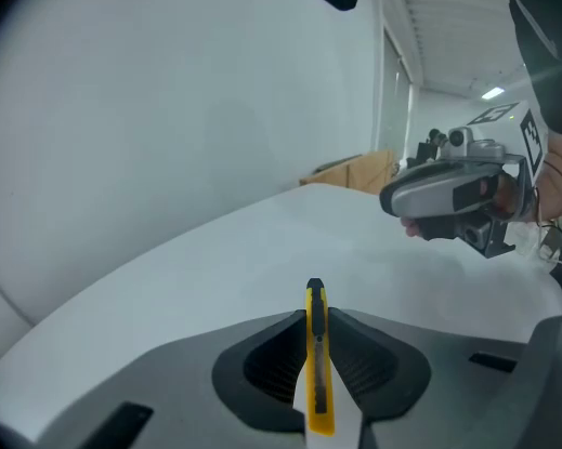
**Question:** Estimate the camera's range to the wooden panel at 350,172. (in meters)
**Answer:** 0.825 m

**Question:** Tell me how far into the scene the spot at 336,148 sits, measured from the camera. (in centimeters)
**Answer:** 78.1 cm

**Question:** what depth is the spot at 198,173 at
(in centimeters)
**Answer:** 38.6 cm

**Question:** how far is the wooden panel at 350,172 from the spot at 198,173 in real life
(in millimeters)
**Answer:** 744 mm

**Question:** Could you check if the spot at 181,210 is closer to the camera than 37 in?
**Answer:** Yep

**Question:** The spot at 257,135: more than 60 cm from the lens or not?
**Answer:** Nope

